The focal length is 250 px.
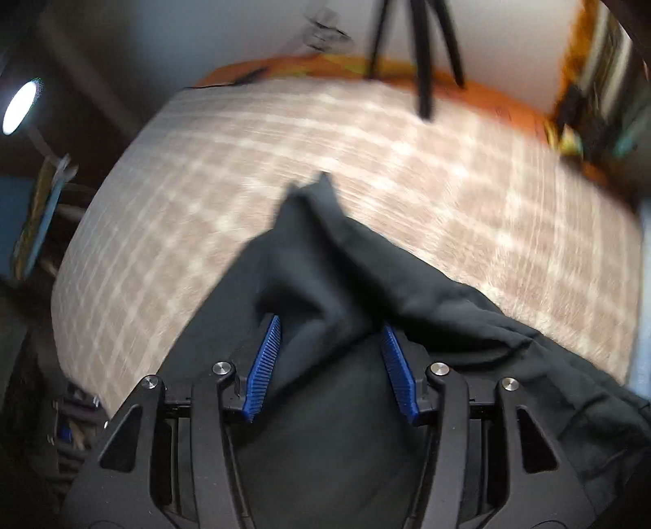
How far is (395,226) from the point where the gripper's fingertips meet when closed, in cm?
8.4

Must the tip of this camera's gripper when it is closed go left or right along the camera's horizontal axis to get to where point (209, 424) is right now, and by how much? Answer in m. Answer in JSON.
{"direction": "left", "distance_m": 0.033}

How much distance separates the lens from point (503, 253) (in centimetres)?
14.0

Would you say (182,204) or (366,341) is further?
(182,204)

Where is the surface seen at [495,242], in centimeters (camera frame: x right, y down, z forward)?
(11.7, -1.3, 14.4)

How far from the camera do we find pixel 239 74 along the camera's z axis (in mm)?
324

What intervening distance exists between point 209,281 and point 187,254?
0.136ft

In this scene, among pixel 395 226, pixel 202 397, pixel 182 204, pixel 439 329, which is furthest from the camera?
pixel 182 204

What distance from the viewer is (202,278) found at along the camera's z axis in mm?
185

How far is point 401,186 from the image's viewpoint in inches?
6.87

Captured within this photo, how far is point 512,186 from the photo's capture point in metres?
0.15

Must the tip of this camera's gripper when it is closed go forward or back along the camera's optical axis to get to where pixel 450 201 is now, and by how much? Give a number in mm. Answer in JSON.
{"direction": "forward", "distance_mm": 33}

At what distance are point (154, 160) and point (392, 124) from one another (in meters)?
0.33

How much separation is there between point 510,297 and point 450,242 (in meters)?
0.06

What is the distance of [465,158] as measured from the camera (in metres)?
0.17

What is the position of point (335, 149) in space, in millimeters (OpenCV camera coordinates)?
(8, -97, 202)

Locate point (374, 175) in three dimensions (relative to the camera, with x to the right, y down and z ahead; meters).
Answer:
(0.038, -0.067, 0.183)

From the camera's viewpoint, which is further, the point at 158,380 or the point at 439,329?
the point at 439,329

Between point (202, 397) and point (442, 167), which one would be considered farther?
point (442, 167)

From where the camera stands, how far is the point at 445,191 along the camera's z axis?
0.542ft

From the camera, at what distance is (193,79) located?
1.425ft

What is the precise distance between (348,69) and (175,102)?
1.199 ft

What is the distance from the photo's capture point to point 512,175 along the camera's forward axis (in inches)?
6.16

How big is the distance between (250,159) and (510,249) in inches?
9.36

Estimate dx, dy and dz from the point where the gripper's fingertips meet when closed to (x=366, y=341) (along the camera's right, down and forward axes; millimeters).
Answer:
(21, 8, 2)

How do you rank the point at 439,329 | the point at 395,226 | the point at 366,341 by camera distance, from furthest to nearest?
the point at 395,226, the point at 366,341, the point at 439,329

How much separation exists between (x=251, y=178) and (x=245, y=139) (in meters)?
0.06
